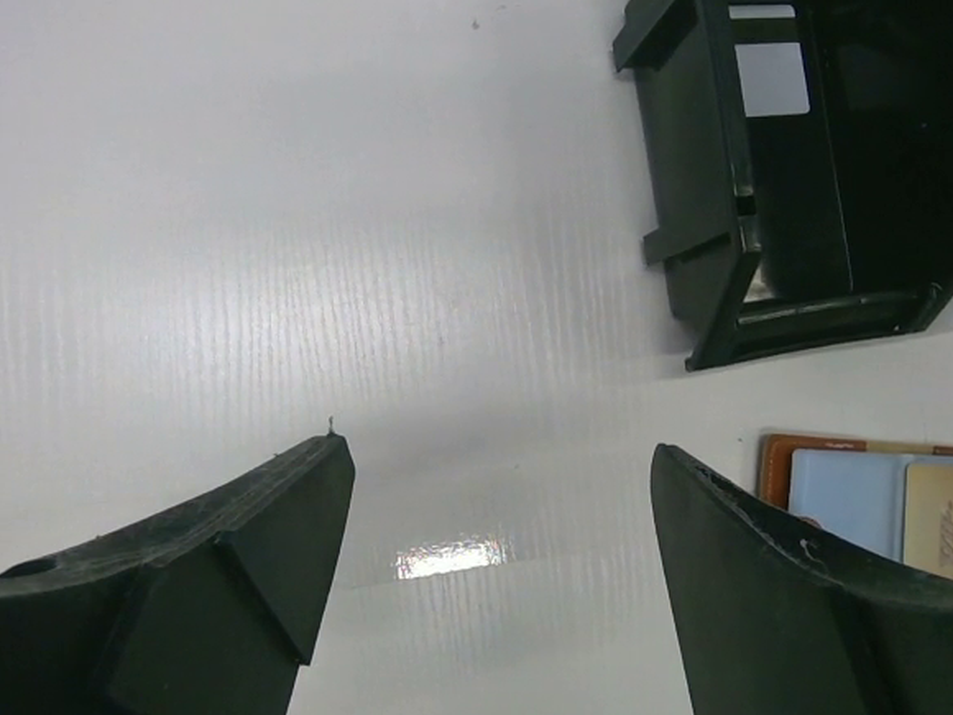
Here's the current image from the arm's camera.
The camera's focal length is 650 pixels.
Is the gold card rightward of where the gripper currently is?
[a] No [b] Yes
b
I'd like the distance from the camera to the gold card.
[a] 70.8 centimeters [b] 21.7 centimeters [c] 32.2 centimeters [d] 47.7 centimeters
c
